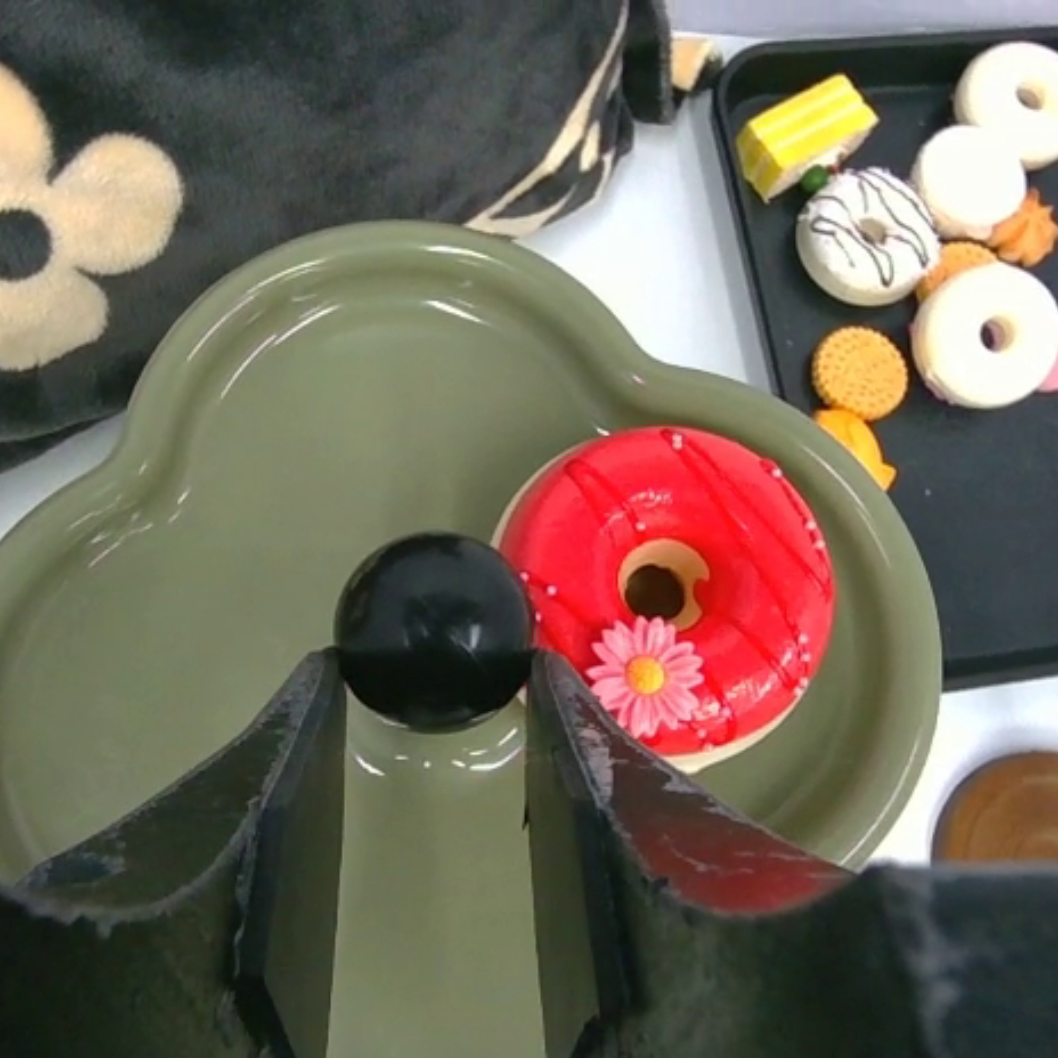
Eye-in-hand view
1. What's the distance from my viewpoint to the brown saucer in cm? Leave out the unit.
44.9
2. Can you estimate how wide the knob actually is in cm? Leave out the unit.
2.7
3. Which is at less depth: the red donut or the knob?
knob
